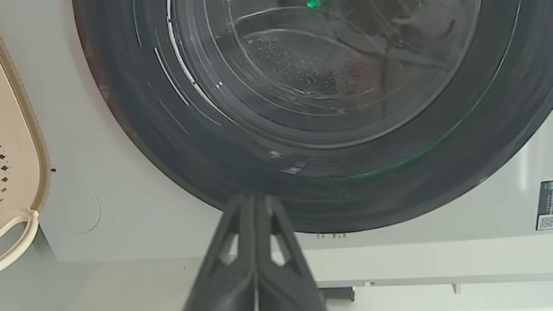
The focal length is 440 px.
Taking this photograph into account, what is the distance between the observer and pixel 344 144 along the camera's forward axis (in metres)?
0.469

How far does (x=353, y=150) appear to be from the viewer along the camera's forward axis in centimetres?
46.6

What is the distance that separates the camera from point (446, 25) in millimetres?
426

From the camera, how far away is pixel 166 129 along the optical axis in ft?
1.459

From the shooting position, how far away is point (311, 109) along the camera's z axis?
0.477 m

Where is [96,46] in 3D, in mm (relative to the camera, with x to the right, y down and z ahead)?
(-171, -104, 412)

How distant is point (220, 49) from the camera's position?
0.461 m

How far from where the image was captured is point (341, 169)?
465 millimetres

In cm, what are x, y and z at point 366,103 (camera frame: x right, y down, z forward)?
(9.4, -5.4, 46.5)

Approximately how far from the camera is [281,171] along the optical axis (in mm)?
470

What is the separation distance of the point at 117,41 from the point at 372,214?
0.299 metres

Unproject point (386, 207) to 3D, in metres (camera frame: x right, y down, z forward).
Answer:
(0.109, 0.052, 0.443)

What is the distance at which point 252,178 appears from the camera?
1.537ft
